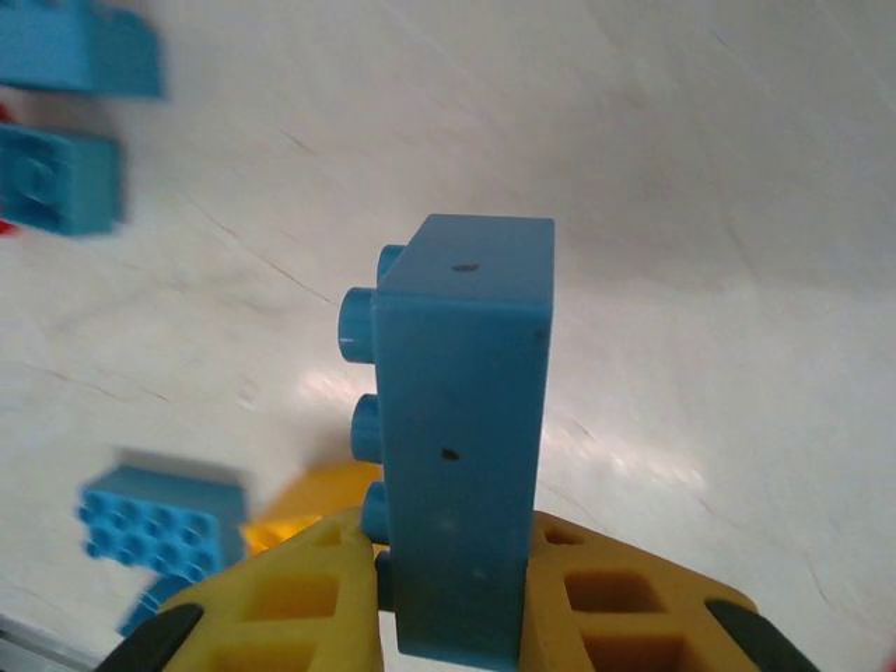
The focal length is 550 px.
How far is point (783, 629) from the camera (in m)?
0.172
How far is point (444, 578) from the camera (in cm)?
7.7
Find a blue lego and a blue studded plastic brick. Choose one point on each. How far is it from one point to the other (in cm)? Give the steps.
Blue lego: at (452, 328), depth ≈ 6.0 cm
Blue studded plastic brick: at (60, 178), depth ≈ 17.5 cm
Gap in the image plane ≈ 13.4 cm
Depth gap = 17.5 - 6.0 = 11.5 cm
Straight-line distance = sqrt(gap in the image plane^2 + depth gap^2) = sqrt(13.4^2 + 11.5^2) = 17.7 cm
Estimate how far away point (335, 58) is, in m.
0.161
